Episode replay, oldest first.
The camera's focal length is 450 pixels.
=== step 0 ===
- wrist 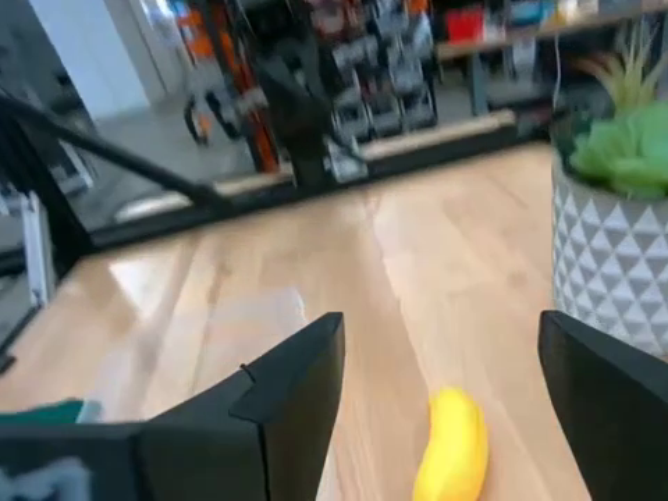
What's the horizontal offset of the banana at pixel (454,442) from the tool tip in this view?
Right 2.3 centimetres.

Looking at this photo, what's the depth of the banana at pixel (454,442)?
26.3 centimetres.

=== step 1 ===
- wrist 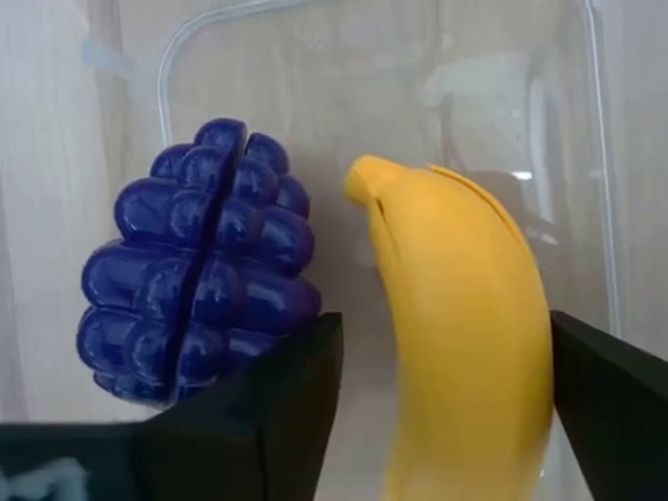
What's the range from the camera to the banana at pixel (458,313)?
8.7 centimetres.

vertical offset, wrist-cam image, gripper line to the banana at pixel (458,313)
Up 1.4 centimetres.

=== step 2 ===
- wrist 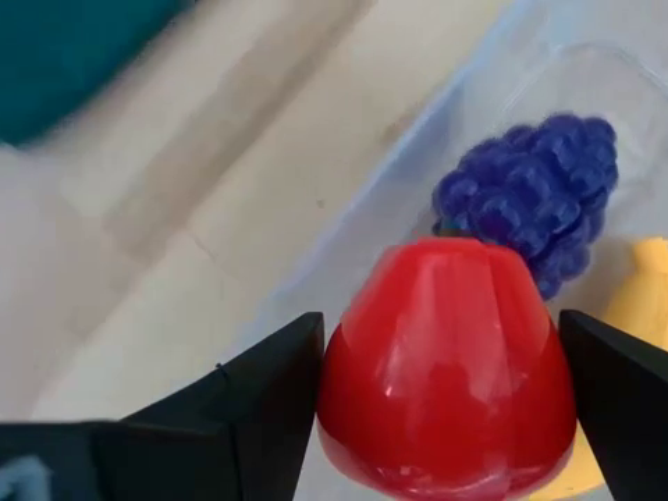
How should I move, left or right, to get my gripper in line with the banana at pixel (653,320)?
Right.

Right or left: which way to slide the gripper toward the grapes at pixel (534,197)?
Right.

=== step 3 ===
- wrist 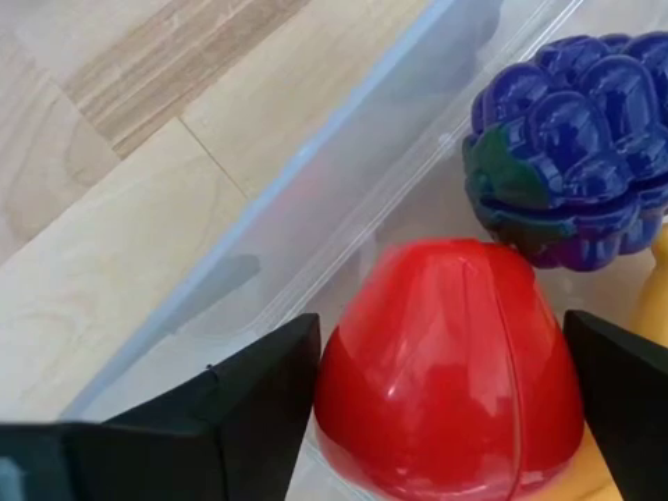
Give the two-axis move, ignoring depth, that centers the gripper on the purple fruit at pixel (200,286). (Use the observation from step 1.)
Left 4.6 centimetres / up 2.1 centimetres.

